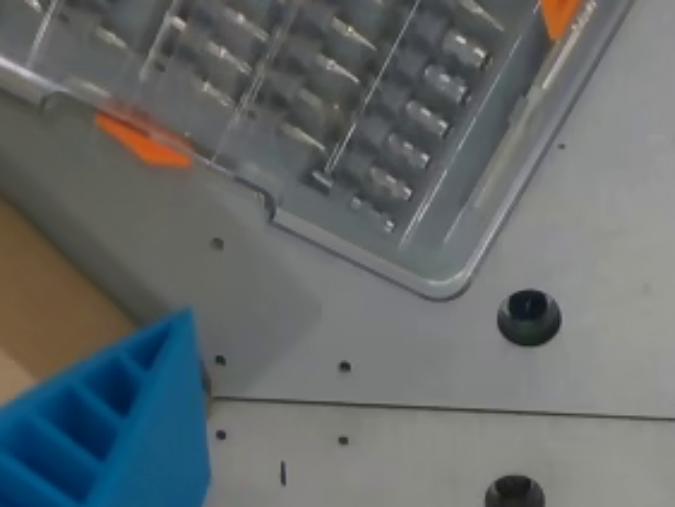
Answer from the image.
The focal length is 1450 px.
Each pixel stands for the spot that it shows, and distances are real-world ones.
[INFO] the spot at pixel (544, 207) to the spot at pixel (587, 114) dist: 1.1 inches
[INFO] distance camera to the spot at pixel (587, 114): 15.2 inches
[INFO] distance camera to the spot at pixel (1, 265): 15.1 inches
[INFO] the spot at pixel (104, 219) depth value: 16.1 inches
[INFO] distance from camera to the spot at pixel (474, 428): 16.7 inches
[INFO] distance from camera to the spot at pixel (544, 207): 15.6 inches
